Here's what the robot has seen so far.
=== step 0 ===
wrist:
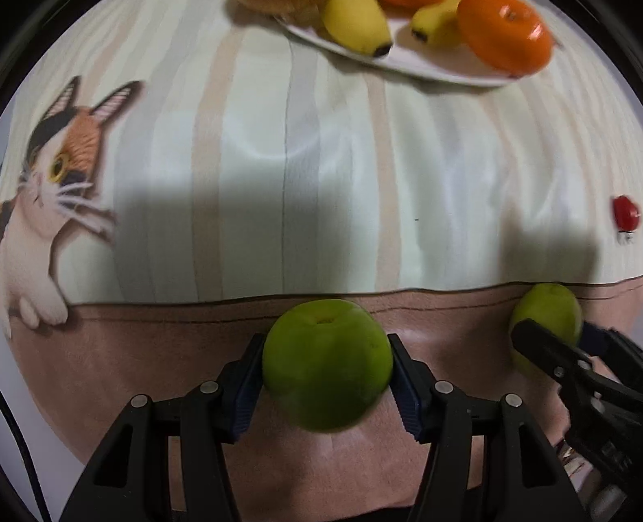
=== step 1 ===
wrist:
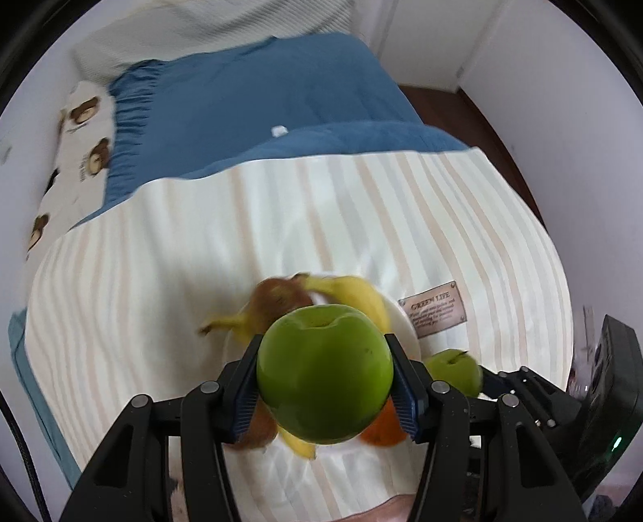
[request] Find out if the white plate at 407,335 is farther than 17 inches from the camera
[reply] No
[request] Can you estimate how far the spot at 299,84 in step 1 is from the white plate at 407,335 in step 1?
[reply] It comes to 35.3 inches.
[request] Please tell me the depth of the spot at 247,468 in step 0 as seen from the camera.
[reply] The spot at 247,468 in step 0 sits about 3.9 inches away.
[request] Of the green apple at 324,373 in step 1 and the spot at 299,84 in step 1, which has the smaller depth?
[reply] The green apple at 324,373 in step 1 is closer.
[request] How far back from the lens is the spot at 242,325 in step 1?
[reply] 8.6 inches, roughly.
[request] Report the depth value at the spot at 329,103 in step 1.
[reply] Estimated at 28.5 inches.
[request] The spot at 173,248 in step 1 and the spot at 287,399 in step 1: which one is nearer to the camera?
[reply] The spot at 287,399 in step 1 is closer to the camera.
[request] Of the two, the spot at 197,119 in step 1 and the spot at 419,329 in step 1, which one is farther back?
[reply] That would be the spot at 197,119 in step 1.
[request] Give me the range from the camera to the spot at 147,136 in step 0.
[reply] Its depth is about 3.1 inches.
